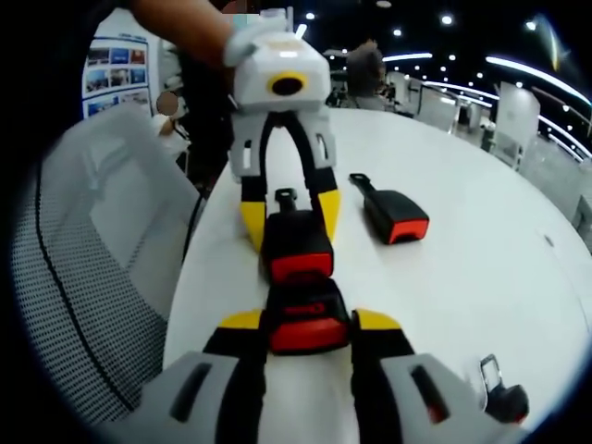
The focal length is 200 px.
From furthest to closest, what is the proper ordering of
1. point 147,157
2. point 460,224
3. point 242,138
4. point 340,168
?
point 340,168, point 460,224, point 147,157, point 242,138

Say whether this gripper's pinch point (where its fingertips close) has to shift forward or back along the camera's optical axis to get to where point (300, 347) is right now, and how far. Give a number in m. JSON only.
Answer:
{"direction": "back", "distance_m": 0.030}

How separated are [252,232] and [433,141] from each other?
29.47 inches

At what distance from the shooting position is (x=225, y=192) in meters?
0.28

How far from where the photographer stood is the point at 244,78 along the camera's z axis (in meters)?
0.10

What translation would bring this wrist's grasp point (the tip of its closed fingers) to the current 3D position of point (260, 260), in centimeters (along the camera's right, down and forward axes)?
(-4.3, -3.1, 4.8)

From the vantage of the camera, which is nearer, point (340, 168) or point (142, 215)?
point (142, 215)

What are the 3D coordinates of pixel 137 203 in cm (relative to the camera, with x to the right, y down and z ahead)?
(-18.0, -2.5, 15.5)

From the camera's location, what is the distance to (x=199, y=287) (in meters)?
0.15

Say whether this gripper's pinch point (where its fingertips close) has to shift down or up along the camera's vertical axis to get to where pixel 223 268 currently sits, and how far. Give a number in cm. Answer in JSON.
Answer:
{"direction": "up", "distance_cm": 2.3}

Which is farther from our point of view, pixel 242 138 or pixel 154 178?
pixel 154 178

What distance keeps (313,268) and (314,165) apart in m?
0.09

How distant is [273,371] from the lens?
0.10m

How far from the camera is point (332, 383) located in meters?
0.09

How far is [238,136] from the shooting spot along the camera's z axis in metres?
0.15

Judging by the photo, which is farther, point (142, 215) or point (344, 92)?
point (344, 92)

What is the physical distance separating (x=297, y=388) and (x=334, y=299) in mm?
64

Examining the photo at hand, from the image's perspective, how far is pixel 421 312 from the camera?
0.401 feet

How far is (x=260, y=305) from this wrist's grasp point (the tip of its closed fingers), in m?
0.04

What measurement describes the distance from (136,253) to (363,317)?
20.4cm

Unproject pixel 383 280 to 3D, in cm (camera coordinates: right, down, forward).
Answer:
(6.7, 4.5, 14.9)

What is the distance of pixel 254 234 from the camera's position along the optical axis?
6.52 inches

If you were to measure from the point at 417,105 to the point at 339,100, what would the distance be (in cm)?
226.9

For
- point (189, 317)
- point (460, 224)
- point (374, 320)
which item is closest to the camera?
point (374, 320)

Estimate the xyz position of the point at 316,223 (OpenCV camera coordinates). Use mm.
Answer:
(12, -3, 168)

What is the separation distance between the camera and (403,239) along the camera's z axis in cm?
17.5

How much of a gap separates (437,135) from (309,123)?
914 mm
